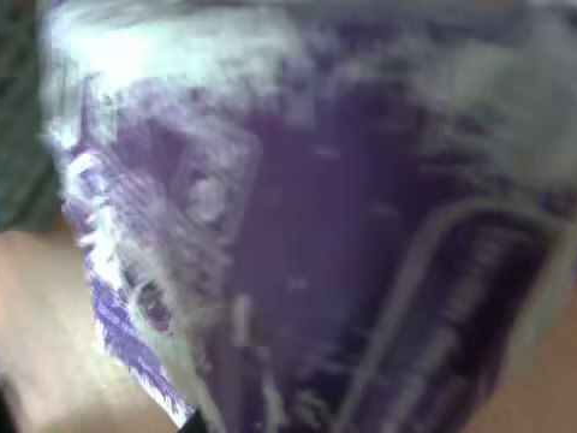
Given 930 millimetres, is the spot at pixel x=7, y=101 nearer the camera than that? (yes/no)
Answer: yes
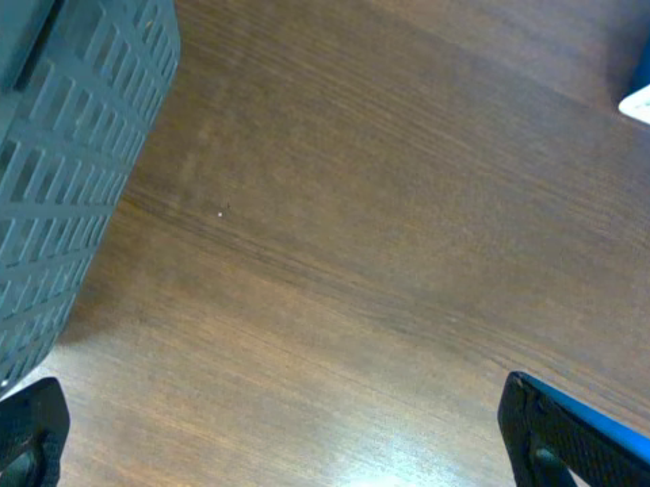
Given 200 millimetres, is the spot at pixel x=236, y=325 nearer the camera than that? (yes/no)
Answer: no
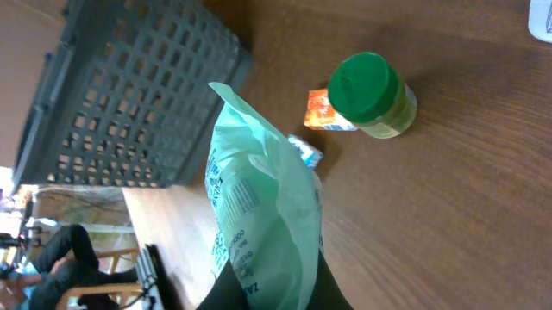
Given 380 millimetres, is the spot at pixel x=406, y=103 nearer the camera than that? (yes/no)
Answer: yes
